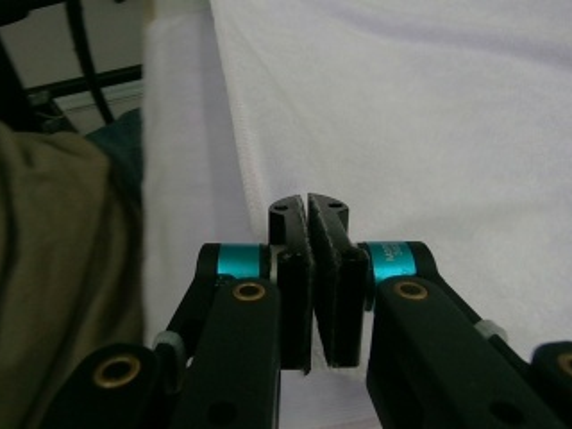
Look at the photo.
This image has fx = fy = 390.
Say how far the spot at pixel <326, 315> is from the spot at pixel <49, 193>. Answer in inches.
10.3
Which one is more in the foreground, the spot at pixel <188, 79> or the spot at pixel <117, 168>?
spot at pixel <188, 79>
Distance of the spot at pixel <188, 79> relative to the spot at pixel <555, 213> (inches)?
9.8
need distance the spot at pixel <117, 168> to the spot at pixel <458, 251>
Answer in inches.
11.4
What is the distance between the camera and the spot at pixel <458, 251> (inches)?
7.5
